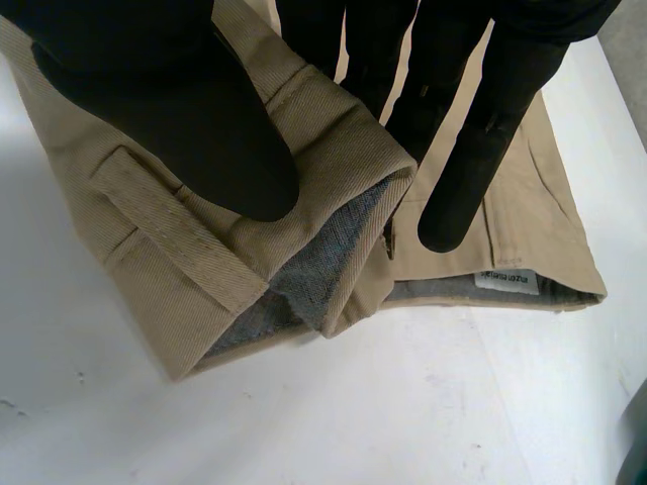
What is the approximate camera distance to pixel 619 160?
477 millimetres

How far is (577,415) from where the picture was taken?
0.861 feet

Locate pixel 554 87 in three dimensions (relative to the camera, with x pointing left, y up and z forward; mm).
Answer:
(-242, 156, 406)

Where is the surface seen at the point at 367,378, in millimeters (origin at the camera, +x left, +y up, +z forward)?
(-21, -61, 173)

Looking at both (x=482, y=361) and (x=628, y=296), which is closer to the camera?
(x=482, y=361)

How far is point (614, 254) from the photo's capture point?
1.247ft

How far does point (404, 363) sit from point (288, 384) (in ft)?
0.209

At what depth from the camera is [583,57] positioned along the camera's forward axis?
0.514m

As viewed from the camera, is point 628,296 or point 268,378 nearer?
point 268,378

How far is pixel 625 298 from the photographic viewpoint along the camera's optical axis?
364 mm

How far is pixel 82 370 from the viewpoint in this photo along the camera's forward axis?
11.6 cm

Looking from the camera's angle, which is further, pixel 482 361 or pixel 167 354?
pixel 482 361

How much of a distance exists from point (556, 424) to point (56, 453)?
265 mm

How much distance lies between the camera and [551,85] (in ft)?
1.323

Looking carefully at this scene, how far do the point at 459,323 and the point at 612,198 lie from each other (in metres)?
0.323

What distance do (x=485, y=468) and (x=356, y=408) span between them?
0.090 metres

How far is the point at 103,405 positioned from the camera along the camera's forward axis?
0.117 meters

